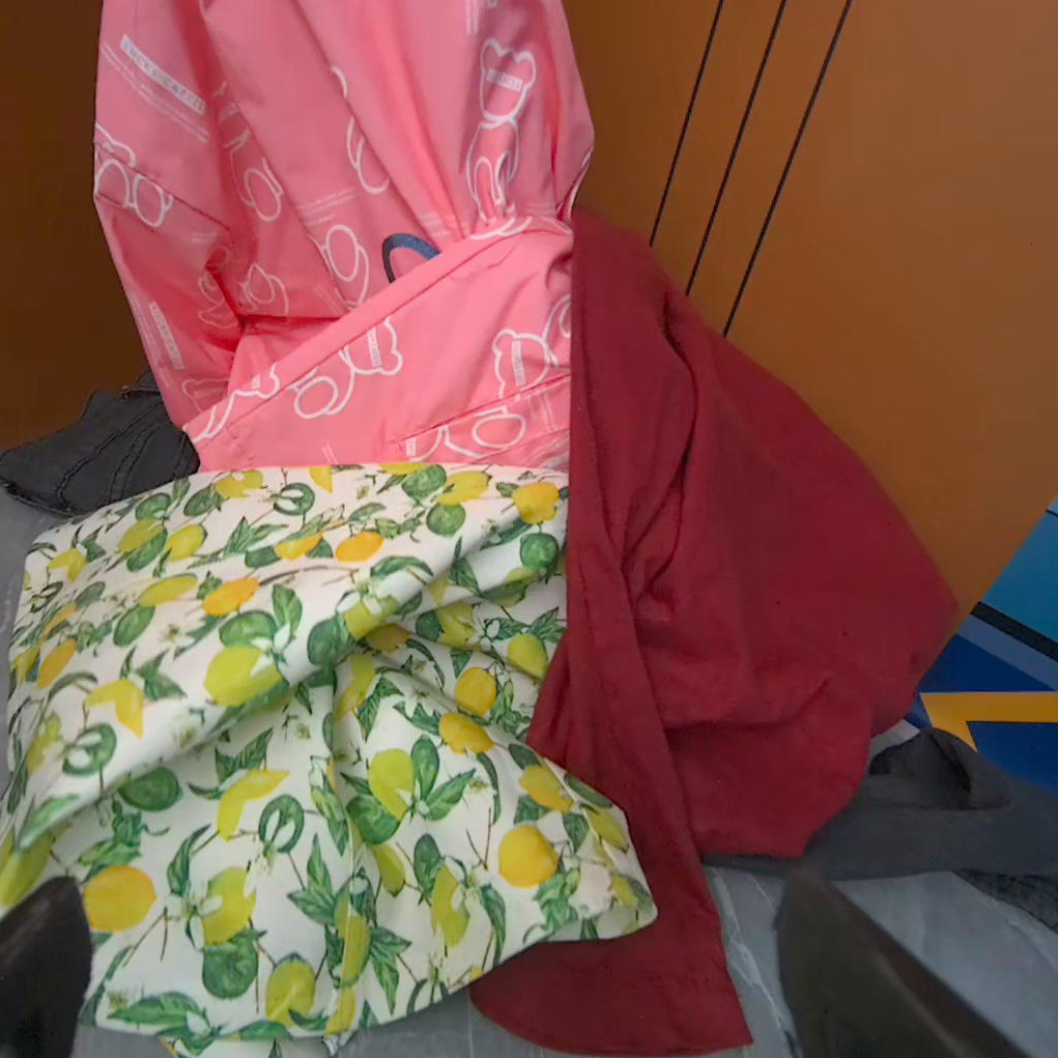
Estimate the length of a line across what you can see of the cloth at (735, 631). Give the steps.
Physical size ≈ 34.4 cm
Opposite edges: (678, 1054), (770, 376)
Size in the image = √((770 - 678)² + (1054 - 376)²) = 684 px
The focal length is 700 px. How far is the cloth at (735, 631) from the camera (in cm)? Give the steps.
Distance = focal length · physical size / size in the image = 700 · 34.4 / 684 = 35.2 cm
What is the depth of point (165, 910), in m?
0.23
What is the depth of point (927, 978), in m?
0.07
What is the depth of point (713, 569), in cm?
33.8
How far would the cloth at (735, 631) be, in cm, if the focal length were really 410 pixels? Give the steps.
Distance = focal length · physical size / size in the image = 410 · 34.4 / 684 = 20.6 cm
